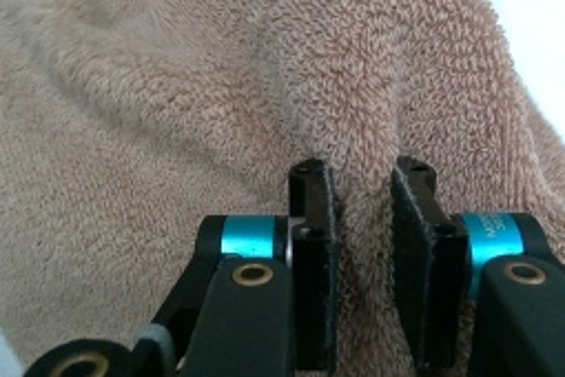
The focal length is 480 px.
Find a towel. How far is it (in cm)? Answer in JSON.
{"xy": [178, 52], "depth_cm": 16.0}
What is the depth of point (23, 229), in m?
0.138
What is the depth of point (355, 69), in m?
0.116
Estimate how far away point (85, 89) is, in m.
0.153
